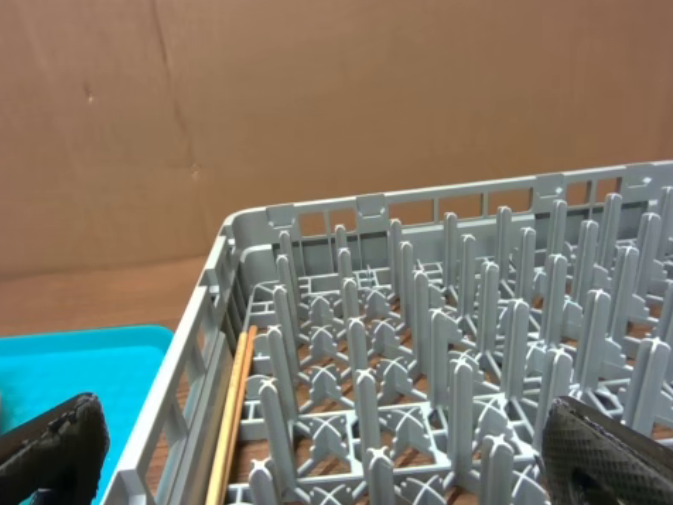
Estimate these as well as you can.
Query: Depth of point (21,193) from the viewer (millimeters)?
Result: 582
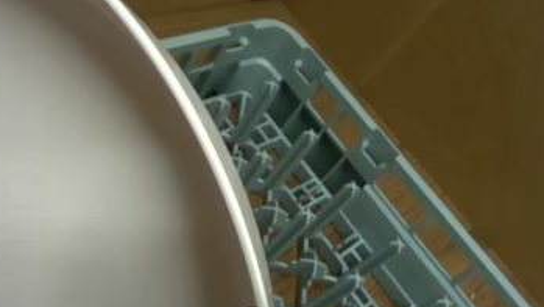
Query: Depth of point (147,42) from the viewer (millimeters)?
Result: 88
